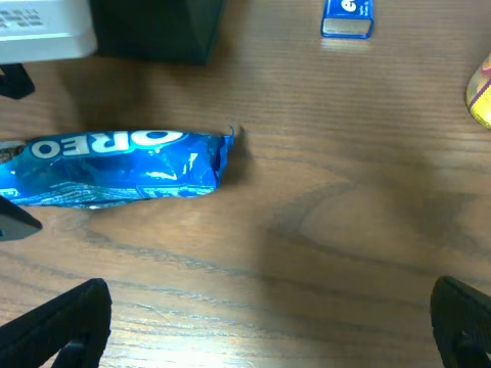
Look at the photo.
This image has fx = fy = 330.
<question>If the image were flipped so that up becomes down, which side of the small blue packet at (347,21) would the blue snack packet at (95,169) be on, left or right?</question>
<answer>left</answer>
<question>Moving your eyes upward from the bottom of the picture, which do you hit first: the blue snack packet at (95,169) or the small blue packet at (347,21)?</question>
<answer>the blue snack packet</answer>
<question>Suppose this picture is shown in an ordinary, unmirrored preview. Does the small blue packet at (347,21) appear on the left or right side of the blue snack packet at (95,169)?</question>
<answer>right</answer>
